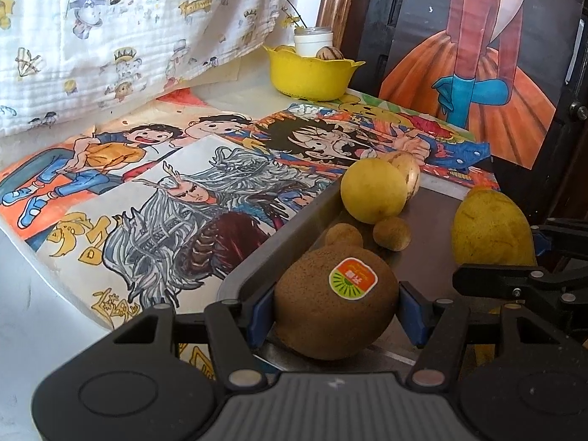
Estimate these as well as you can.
In this image, is the brown kiwi at (334, 303) narrower than 3 cm? Write 1 for yes and 0 for no.
Answer:
0
Between the yellow bowl at (311, 77) and the white jar at (313, 41), how far is it? [cm] Leave out the unit.
Answer:
7.7
Please report the distance between the lens and the brown kiwi at (334, 303). [cm] Leave out the unit.
Answer:
11.7
